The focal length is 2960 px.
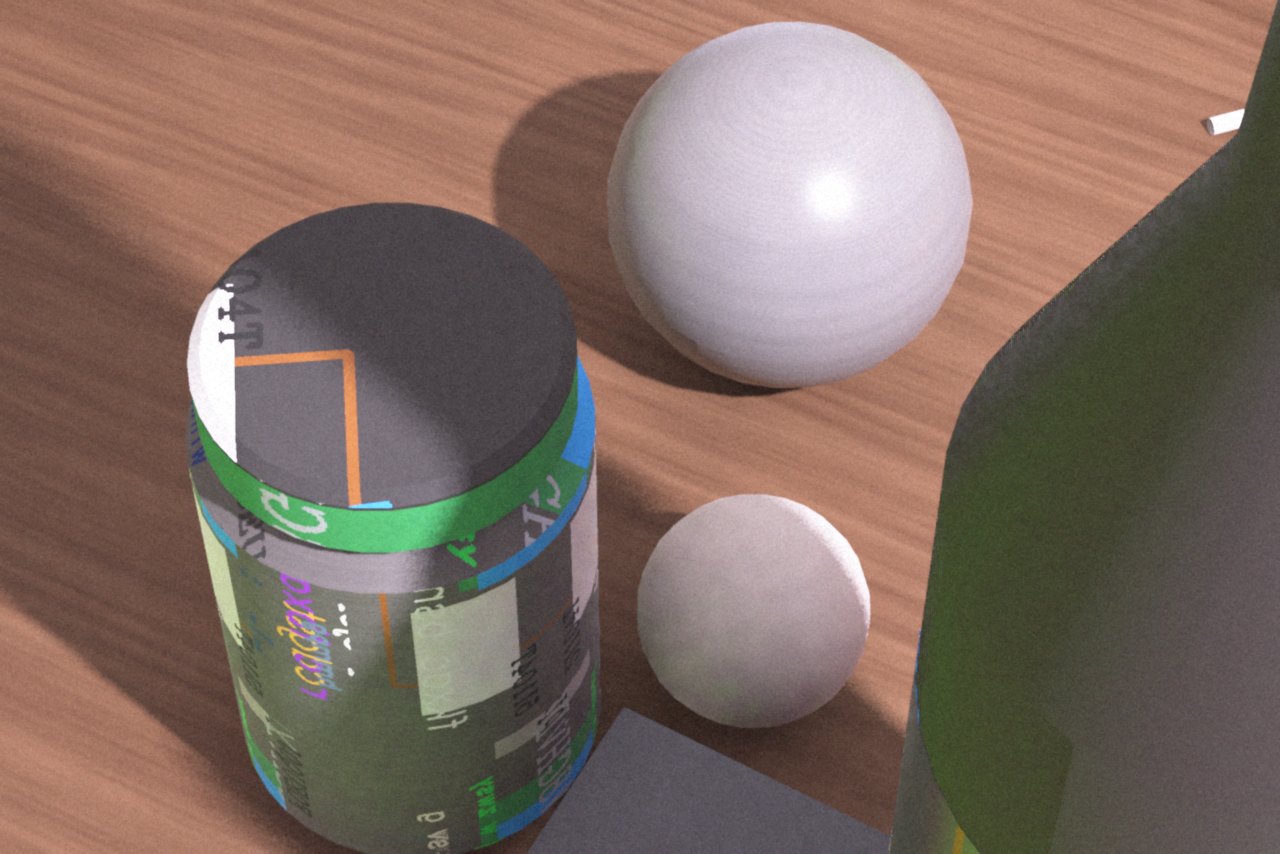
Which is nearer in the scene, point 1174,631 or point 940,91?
point 1174,631

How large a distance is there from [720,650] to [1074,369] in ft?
0.656

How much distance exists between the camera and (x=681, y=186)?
1.688 feet

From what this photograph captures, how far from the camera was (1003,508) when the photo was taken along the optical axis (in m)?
0.302

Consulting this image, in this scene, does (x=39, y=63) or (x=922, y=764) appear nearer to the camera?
(x=922, y=764)

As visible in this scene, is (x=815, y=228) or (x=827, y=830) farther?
(x=815, y=228)

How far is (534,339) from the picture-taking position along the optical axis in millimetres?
430

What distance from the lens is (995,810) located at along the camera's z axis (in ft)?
1.053

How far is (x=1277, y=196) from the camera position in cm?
26.1

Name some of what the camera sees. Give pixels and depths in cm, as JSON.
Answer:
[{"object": "ball", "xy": [753, 611], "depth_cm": 48.5}]

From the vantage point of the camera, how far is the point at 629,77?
0.606 metres

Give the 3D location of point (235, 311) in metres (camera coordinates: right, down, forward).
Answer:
(-0.059, -0.017, 0.433)

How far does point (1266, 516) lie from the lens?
27.6 centimetres

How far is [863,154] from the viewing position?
20.10 inches

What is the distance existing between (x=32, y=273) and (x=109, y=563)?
71mm

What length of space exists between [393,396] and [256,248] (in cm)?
3.5

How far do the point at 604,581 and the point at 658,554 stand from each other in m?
0.035

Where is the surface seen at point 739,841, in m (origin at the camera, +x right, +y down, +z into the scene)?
(0.015, 0.062, 0.441)
